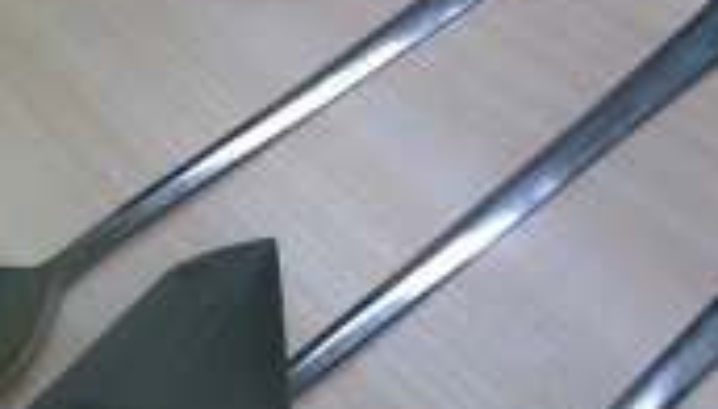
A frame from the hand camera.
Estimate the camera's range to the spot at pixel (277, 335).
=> Roughly 4.3 inches.
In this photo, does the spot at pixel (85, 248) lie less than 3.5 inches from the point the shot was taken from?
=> Nope.
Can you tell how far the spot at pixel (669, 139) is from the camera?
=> Roughly 6.2 inches.
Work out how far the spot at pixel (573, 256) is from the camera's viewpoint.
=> Roughly 5.9 inches.
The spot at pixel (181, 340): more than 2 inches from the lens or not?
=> Yep.
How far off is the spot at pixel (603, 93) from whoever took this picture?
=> Roughly 6.5 inches.
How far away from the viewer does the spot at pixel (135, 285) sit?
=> Roughly 6.4 inches.
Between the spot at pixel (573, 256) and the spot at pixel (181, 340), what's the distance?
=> Roughly 3.3 inches.
